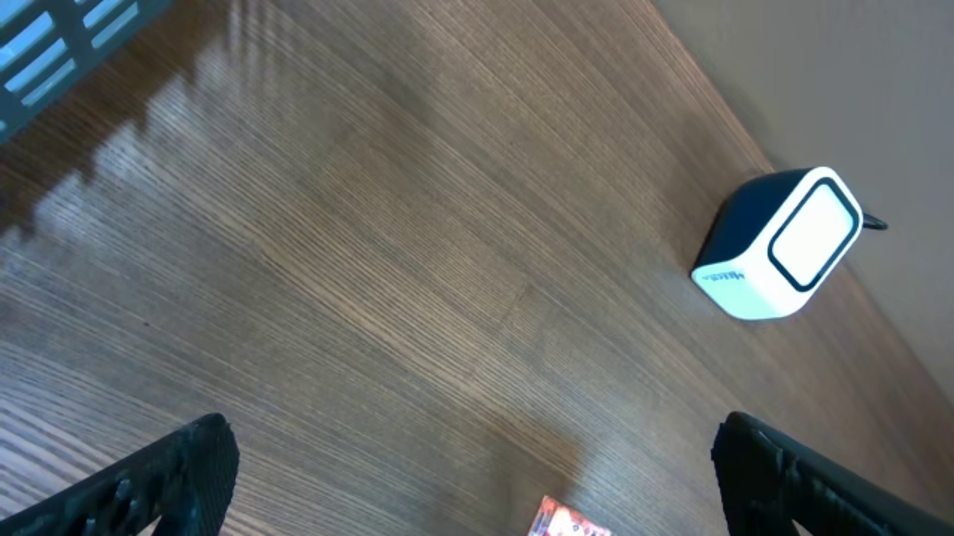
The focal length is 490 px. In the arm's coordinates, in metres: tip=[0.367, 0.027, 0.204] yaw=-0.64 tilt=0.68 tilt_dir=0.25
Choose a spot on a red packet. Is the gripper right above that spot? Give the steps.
Red packet: at (552, 512)
Going straight down, the gripper lands at: (310, 343)
Offset right in the image ≈ 0.178 m
Offset up in the image ≈ -0.135 m
Image right, in the arm's axes = (cos(yaw), sin(yaw)) = (cos(-0.64), sin(-0.64)) = (0.802, -0.597)
Image up, in the arm's axes = (-sin(yaw), cos(yaw)) = (0.597, 0.802)
Move = offset right * image right + offset up * image up = 0.178 * (0.802, -0.597) + (-0.135) * (0.597, 0.802) = (0.062, -0.215) m
New position = tip + move = (0.367, 0.027) + (0.062, -0.215) = (0.429, -0.188) m
Distance to move = sqrt(0.062^2 + (-0.215)^2) = 0.224 m
Lined up (within 0.02 m)? 0.224 >= 0.02, so no
